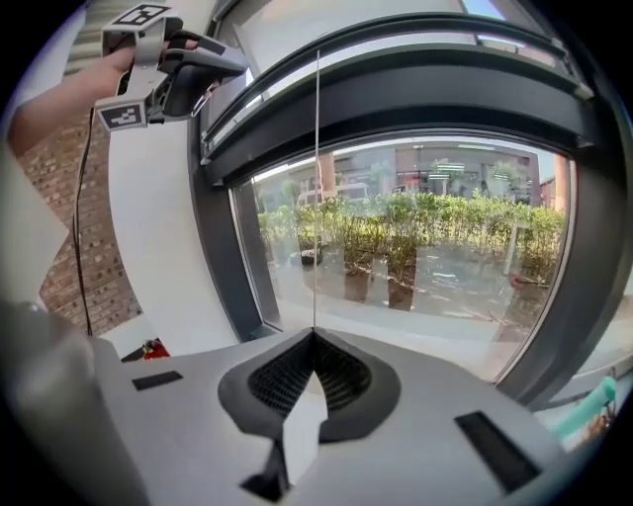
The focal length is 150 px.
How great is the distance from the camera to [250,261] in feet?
1.757

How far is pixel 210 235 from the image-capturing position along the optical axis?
0.423 m

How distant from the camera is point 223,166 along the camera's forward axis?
31.5 centimetres

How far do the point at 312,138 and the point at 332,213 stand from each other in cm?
18.2

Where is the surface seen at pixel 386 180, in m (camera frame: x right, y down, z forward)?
(0.143, -0.151, 0.267)

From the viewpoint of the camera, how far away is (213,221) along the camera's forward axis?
1.390ft

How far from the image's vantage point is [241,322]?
0.526 metres

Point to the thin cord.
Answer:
(317,184)

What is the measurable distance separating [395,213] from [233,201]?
0.490 meters

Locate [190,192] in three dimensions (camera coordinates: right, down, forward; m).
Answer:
(-0.394, -0.199, 0.372)

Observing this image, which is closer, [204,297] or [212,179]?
[212,179]

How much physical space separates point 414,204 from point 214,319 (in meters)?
0.693

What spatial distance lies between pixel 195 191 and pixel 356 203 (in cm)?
46.3

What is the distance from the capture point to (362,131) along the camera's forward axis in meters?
0.195

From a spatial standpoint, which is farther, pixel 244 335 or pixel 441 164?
pixel 244 335

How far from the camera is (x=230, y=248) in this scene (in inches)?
19.02

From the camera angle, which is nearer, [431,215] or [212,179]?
[431,215]

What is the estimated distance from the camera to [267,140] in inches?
8.93
